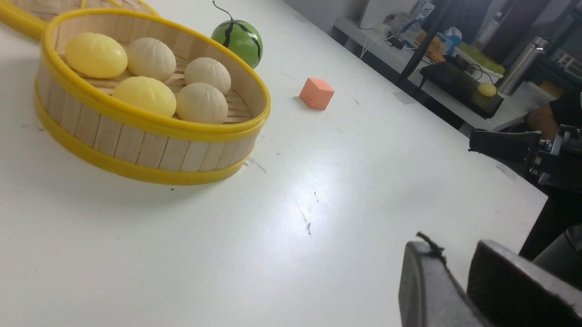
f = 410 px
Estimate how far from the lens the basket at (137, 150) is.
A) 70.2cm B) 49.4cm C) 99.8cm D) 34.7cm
D)
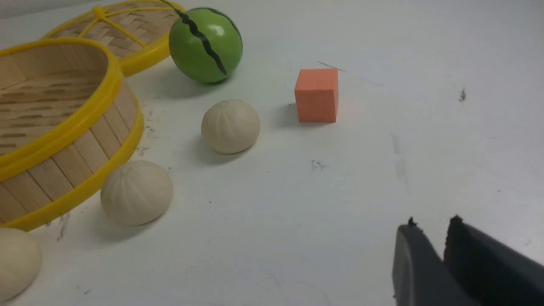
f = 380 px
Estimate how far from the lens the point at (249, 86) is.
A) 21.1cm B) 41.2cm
B)
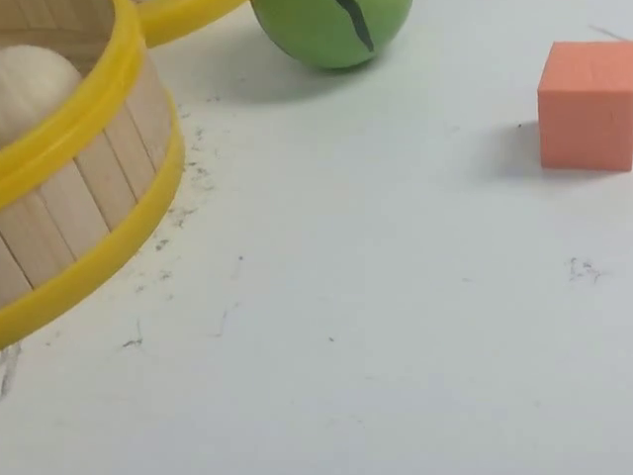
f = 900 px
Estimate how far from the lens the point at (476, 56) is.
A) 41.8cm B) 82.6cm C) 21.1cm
A)
